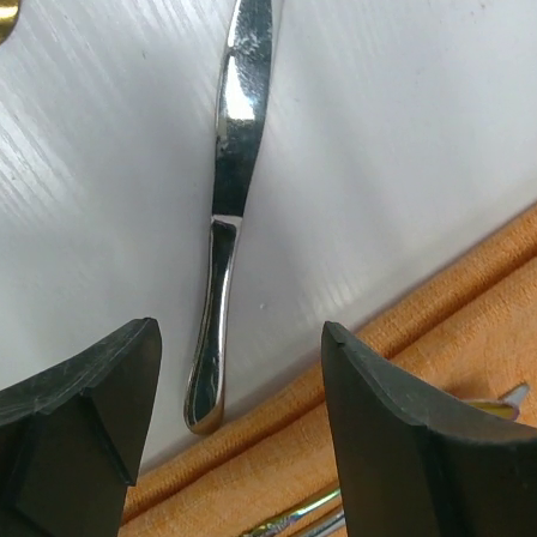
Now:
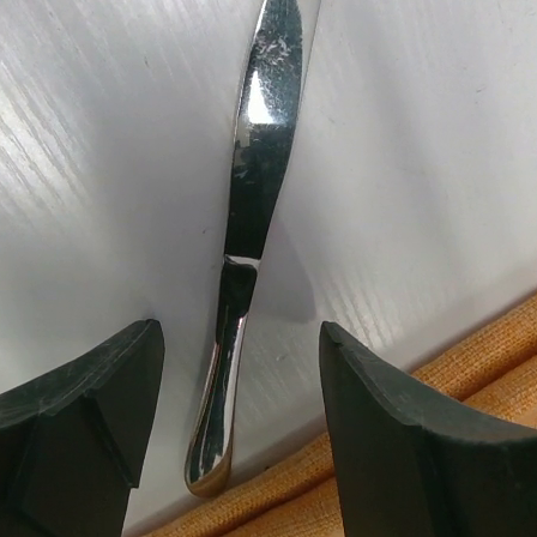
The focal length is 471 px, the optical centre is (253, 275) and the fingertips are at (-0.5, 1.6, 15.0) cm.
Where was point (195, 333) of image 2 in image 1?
[190, 279]
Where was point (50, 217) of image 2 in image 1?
[65, 186]
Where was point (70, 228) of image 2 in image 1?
[81, 196]
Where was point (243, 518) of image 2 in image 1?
[236, 449]
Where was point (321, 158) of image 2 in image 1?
[288, 132]
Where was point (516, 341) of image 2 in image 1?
[462, 285]
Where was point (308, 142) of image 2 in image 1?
[278, 117]
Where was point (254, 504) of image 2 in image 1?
[245, 436]
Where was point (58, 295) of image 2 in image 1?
[72, 254]
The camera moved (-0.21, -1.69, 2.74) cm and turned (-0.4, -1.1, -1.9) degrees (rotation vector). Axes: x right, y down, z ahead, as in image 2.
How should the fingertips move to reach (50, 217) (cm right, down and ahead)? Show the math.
Match in image 1: (65, 186)
Lens distortion: small
Corrected for the turn = (65, 186) rotated by (0.4, 1.1, 1.9) degrees = (78, 177)
Disparity in y = 177 - 217 = -40 px
Pixels from centre = 177 - 275 = -98 px
Depth = (focal length * move down - pixels from centre * move ahead) / disparity = (471 * (-1.69) - (-98) * 2.74) / (-40) = (-795.99 - (-268.52)) / (-40) = -527.47 / (-40) = 13.2 cm
Right of the camera = (x - centre x) * depth / focal length = (50 - 253) * 13.2 / 471 = -5.7 cm
Down from the camera = (y - centre y) * depth / focal length = (217 - 275) * 13.2 / 471 = -1.6 cm
Offset = (right, down, depth) - fingertips = (-5.7, -1.6, 13.2) - (-0.5, 1.6, 15.0) = (-5.2, -3.2, -1.8) cm
If I closed now, would that point be between the fingertips? no
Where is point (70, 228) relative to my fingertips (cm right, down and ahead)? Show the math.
Match in image 1: (81, 196)
Lens distortion: small
Corrected for the turn = (81, 196) rotated by (0.4, 1.1, 1.9) degrees = (94, 188)
Disparity in y = 188 - 228 = -40 px
Pixels from centre = 188 - 275 = -87 px
Depth = (focal length * move down - pixels from centre * move ahead) / disparity = (471 * (-1.69) - (-87) * 2.74) / (-40) = (-795.99 - (-238.38)) / (-40) = -557.61 / (-40) = 13.9 cm
Right of the camera = (x - centre x) * depth / focal length = (70 - 253) * 13.9 / 471 = -5.4 cm
Down from the camera = (y - centre y) * depth / focal length = (228 - 275) * 13.9 / 471 = -1.4 cm
Offset = (right, down, depth) - fingertips = (-5.4, -1.4, 13.9) - (-0.5, 1.6, 15.0) = (-4.9, -3.0, -1.1) cm
If I closed now, would that point be between the fingertips? no
